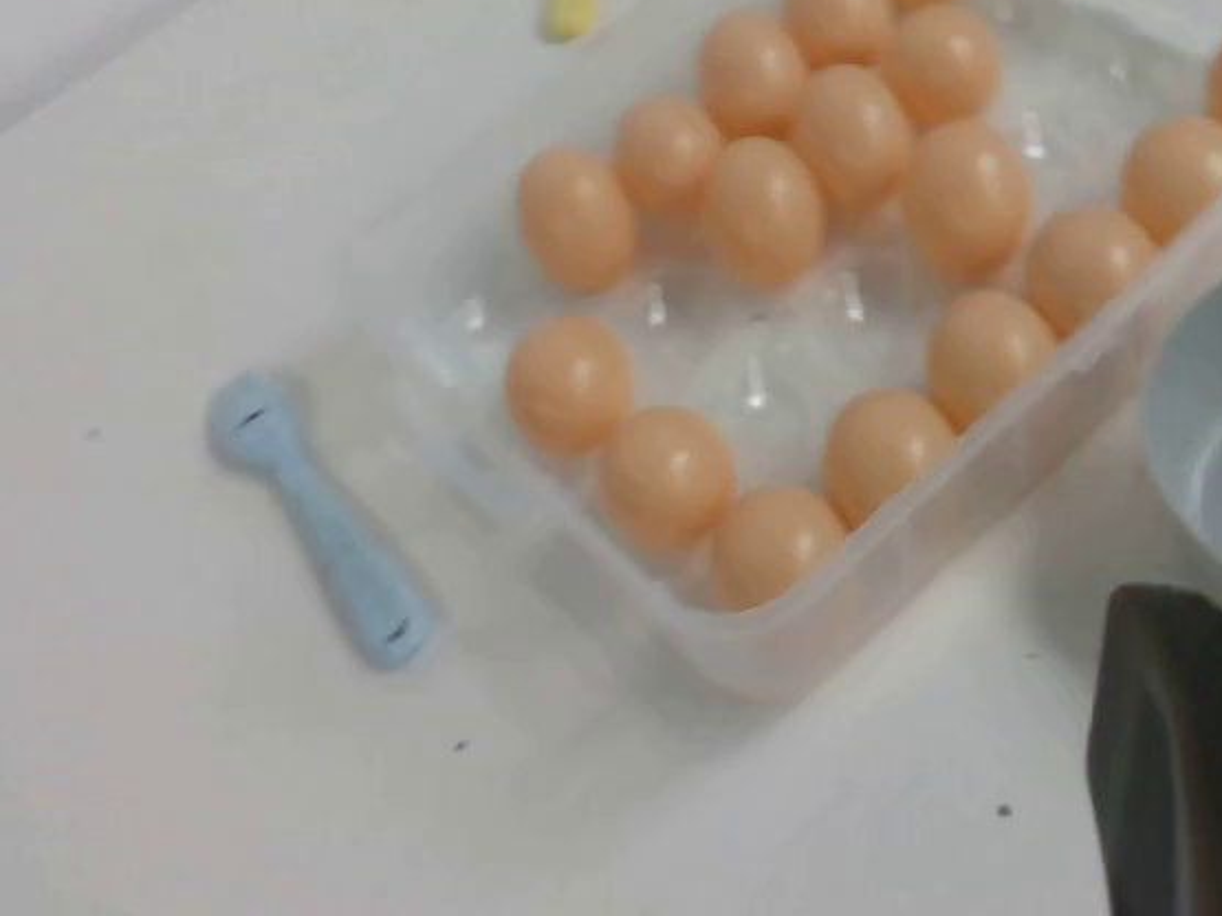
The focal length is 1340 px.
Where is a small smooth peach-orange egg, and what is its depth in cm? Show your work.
Location: (575, 212)
Edge pixels: (542, 154), (607, 284)
Size in the image = √((607 - 542)² + (284 - 154)²) = 145 px
Physical size ≈ 5.2 cm
Distance = focal length × physical size / size in the image = 1340 × 5.2 / 145 = 48.1 cm
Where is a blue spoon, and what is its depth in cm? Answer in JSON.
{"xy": [384, 608], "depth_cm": 46.6}
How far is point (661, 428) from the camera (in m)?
0.423
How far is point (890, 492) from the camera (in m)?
0.388
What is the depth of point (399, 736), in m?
0.438
